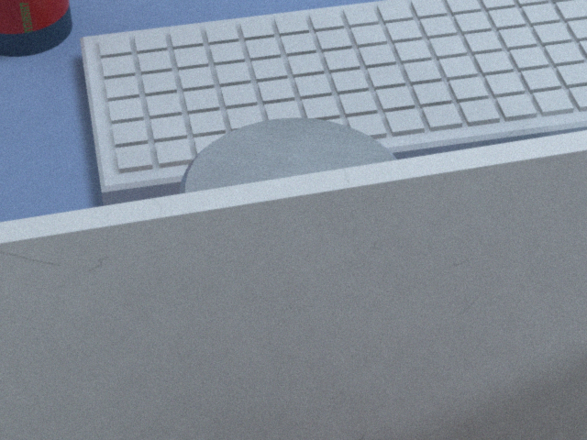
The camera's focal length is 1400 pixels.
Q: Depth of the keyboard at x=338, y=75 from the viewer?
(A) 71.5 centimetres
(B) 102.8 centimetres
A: (A)
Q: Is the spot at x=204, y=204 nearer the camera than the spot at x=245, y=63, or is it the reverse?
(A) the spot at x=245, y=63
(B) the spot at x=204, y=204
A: (B)
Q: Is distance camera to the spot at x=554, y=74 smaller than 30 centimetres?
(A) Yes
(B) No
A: (B)
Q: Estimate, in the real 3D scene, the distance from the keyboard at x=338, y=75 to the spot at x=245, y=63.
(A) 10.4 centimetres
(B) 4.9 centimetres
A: (B)
